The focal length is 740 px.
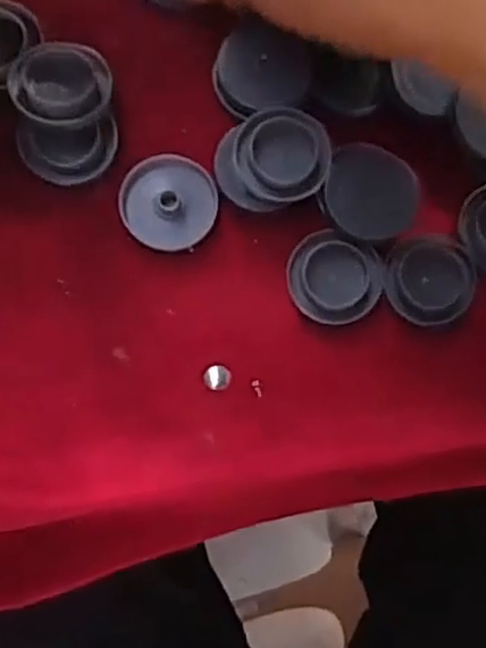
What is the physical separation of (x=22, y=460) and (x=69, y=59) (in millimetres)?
137

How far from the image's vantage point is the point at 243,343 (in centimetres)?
26.2

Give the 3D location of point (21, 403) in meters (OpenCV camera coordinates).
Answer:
(-0.074, 0.026, 0.256)

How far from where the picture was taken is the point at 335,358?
10.28 inches

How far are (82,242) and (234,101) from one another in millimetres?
74

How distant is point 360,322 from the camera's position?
261mm

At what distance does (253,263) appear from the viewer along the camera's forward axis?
26.6cm

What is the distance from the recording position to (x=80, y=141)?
264 millimetres

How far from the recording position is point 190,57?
28.0 centimetres

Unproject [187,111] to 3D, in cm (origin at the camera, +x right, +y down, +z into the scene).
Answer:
(-2.0, -7.8, 27.5)

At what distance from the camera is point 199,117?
0.895 ft

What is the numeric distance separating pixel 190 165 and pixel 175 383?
0.253 ft

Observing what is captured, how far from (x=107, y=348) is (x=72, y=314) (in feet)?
0.06

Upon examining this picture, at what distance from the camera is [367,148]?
0.863 ft

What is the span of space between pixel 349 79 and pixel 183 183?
7.4 cm

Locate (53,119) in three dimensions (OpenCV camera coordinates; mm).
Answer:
(-65, -70, 260)

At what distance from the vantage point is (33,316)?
26.1 centimetres

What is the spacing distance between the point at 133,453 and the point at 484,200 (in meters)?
0.15
